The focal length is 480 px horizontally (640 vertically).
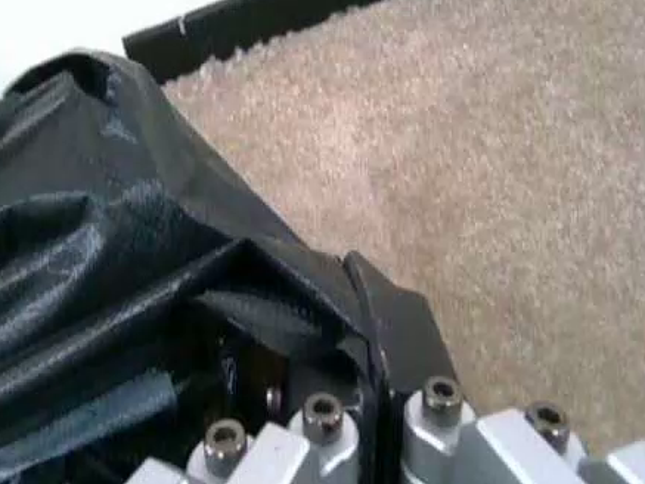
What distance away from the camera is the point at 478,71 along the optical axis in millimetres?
496

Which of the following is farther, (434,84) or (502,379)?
(434,84)

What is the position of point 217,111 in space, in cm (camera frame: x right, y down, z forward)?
(-11.4, -10.5, 52.0)

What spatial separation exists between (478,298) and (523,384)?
6.1cm

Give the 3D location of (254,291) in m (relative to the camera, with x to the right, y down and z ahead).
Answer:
(-0.016, 0.009, 0.113)

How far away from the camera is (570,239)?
0.406m

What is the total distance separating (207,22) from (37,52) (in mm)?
180

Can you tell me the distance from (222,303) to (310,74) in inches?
17.37

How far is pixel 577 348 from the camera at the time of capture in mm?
366

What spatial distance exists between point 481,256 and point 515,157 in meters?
0.087

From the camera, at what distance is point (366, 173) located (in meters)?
0.461

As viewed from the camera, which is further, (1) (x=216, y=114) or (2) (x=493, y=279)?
(1) (x=216, y=114)

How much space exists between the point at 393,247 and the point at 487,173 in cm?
10.2

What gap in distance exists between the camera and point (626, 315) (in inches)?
14.68

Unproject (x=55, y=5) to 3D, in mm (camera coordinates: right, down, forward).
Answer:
(-269, -178, 474)

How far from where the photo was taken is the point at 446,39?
0.520 metres

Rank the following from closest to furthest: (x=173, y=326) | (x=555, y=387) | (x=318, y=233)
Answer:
(x=173, y=326) → (x=555, y=387) → (x=318, y=233)

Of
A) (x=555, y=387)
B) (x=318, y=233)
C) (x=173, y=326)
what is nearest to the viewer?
(x=173, y=326)

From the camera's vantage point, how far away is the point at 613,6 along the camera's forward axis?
1.672ft

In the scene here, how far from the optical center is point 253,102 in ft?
1.702

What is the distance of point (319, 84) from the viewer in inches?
20.35

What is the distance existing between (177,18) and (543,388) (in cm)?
44.1
